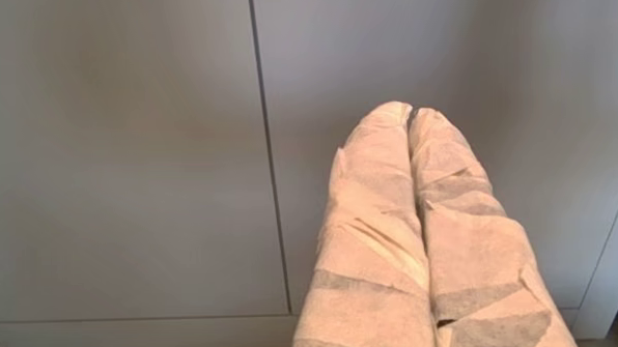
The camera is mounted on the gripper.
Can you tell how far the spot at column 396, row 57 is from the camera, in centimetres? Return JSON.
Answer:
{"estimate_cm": 74.0}
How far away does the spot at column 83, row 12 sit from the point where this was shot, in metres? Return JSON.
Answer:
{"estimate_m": 0.701}
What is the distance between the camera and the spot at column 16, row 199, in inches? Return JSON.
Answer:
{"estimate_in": 35.7}
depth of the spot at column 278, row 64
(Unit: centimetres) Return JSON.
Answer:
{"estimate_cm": 74.9}
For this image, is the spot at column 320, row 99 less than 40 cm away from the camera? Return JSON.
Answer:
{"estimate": false}
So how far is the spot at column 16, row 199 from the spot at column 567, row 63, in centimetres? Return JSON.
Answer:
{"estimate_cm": 70.5}
